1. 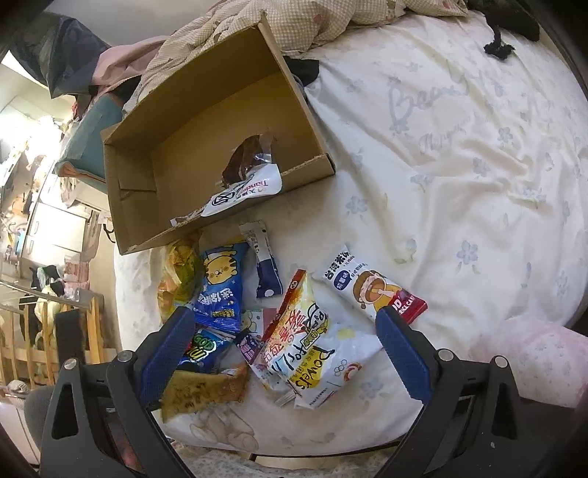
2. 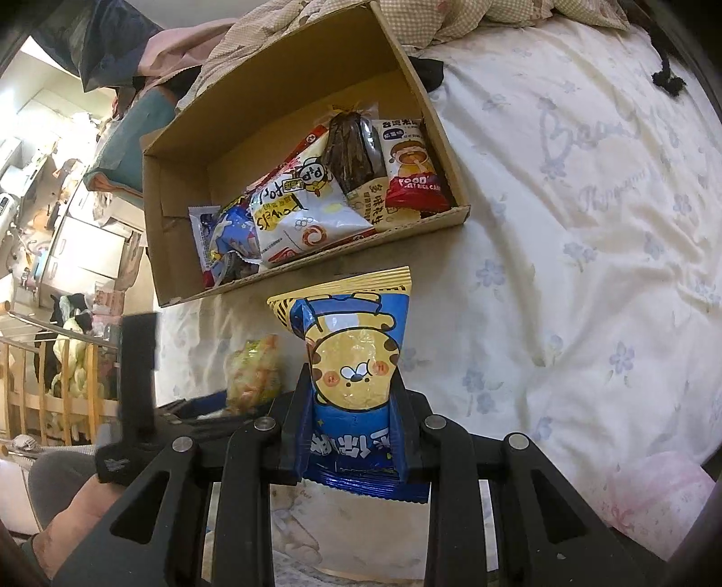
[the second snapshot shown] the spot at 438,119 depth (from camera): 12.2 cm
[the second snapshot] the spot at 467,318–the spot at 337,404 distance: 13.0 cm
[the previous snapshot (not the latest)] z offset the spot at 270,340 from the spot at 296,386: 3.0 cm
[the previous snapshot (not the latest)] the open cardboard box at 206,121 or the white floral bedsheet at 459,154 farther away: The open cardboard box
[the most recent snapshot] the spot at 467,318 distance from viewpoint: 18.6 cm
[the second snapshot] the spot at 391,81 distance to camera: 20.9 cm
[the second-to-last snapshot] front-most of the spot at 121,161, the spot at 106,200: The spot at 121,161
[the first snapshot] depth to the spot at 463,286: 15.0 cm
